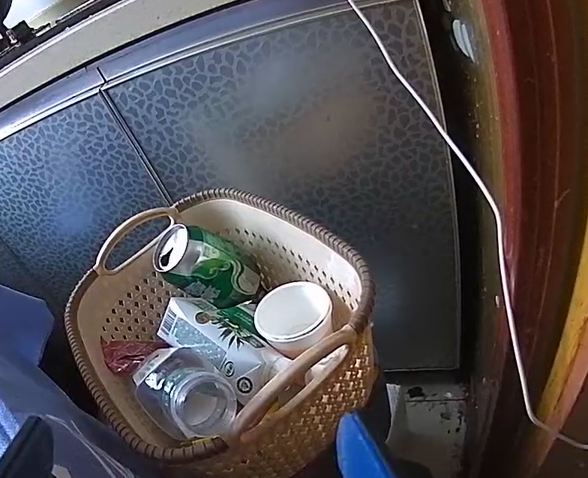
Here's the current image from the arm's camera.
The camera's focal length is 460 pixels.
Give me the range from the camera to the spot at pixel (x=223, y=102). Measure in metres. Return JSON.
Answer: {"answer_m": 0.497}
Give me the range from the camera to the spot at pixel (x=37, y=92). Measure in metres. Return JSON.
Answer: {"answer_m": 0.500}
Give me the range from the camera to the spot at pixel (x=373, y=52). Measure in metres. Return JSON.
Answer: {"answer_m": 0.435}
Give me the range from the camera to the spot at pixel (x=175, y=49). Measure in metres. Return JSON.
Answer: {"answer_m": 0.455}
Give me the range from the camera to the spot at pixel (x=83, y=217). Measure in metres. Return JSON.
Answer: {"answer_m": 0.648}
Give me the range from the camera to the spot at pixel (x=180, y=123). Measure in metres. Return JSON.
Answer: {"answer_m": 0.522}
